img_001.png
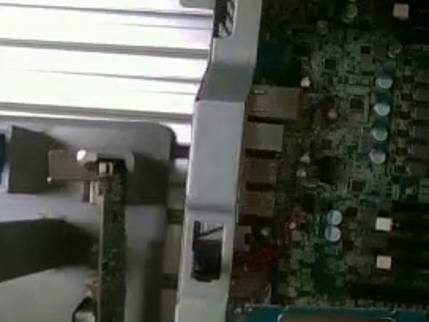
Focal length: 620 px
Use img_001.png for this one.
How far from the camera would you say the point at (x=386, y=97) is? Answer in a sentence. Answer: Its depth is about 34.7 cm.
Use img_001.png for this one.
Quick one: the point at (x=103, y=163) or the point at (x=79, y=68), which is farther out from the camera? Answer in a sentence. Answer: The point at (x=79, y=68) is the farther one.
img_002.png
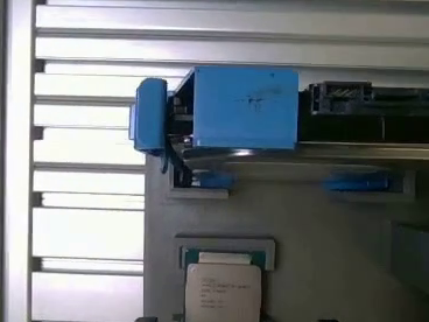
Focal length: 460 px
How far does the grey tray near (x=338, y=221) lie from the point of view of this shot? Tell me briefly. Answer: Looks like 26.6 cm.
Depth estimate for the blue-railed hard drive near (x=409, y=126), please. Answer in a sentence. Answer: I'd say 12.1 cm.
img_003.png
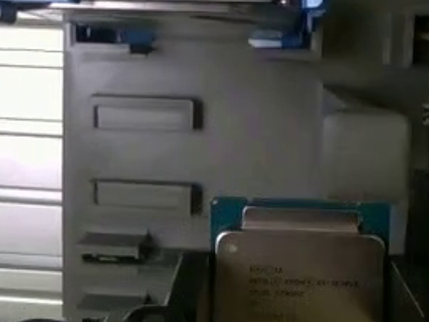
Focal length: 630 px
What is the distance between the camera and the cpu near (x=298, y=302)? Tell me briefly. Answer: Approximately 14.3 cm.
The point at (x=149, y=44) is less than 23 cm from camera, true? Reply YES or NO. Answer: NO.
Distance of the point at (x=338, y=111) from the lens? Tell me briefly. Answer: Looks like 20.4 cm.
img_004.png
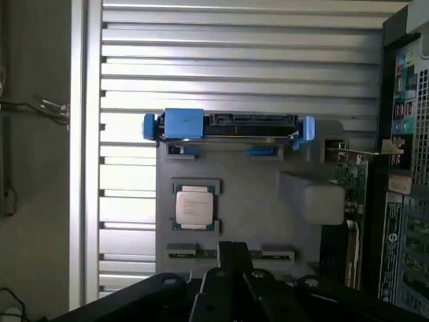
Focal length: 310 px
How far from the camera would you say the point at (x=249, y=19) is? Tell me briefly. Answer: Close to 36.2 cm.
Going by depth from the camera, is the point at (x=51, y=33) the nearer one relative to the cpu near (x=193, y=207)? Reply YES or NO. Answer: NO.
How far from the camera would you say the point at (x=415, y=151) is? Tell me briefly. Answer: Roughly 30.8 cm from the viewpoint.
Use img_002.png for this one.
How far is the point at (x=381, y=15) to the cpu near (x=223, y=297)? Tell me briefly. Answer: Around 18.7 cm.
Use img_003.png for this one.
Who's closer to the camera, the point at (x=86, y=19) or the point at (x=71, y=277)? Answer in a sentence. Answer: The point at (x=86, y=19) is nearer.
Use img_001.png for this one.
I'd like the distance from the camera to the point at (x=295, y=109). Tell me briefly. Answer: 32.5 cm, roughly.
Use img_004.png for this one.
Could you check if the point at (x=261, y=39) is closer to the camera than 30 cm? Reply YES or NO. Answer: NO.
